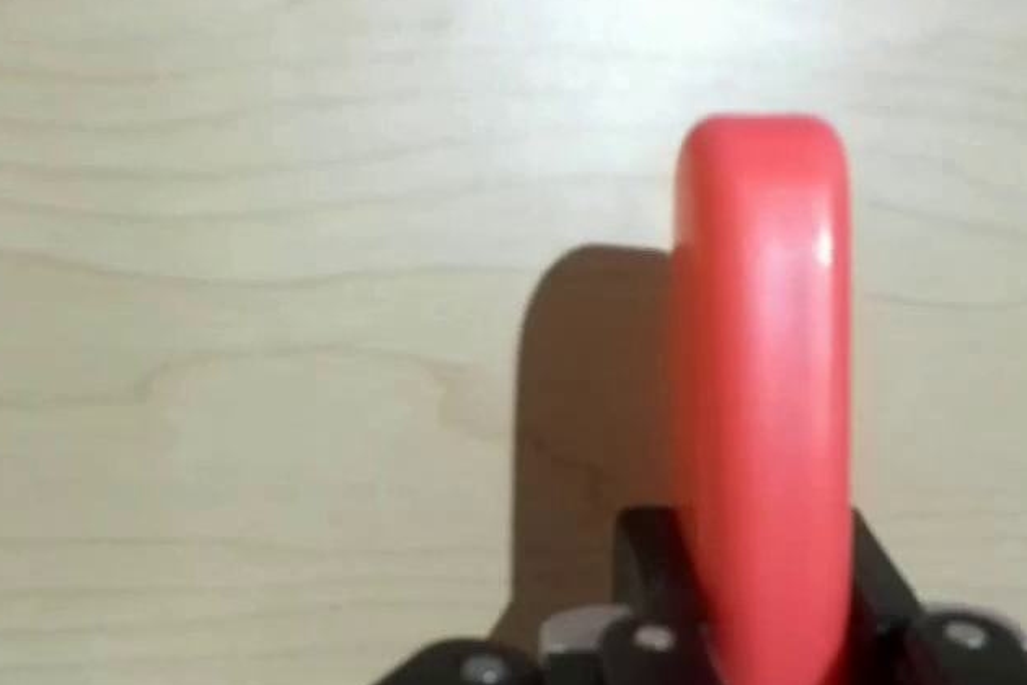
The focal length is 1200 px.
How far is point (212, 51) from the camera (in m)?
0.18
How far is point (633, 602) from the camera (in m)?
0.14
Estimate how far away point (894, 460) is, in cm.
20.4
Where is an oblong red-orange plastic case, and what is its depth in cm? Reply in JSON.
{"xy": [760, 261], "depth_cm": 14.0}
